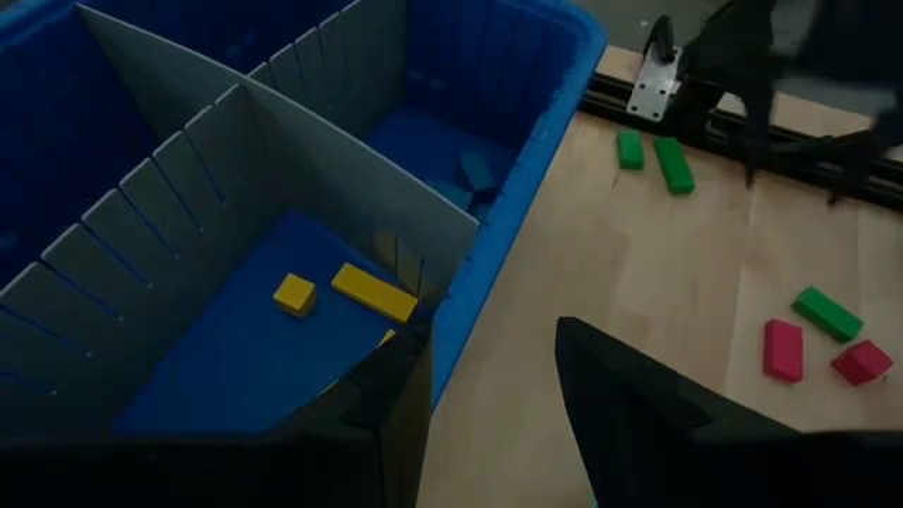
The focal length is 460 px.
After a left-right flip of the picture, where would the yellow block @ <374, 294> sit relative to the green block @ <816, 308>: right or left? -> right
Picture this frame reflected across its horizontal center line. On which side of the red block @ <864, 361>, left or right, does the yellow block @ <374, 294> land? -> left
